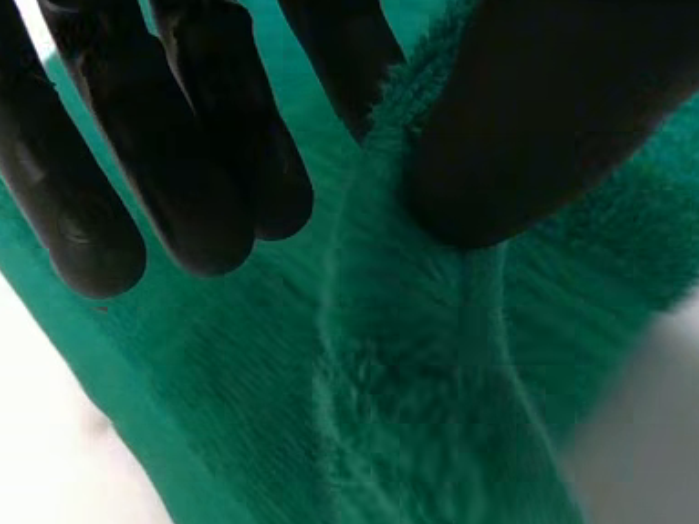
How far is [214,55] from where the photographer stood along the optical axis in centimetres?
14.2

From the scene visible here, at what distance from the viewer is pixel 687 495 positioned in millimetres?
180

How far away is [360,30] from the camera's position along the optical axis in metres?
0.150

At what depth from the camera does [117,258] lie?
0.405 feet

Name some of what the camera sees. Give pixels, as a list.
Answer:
- green towel [466,479]

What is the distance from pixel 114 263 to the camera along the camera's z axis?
123 mm

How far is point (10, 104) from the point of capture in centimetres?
12.2
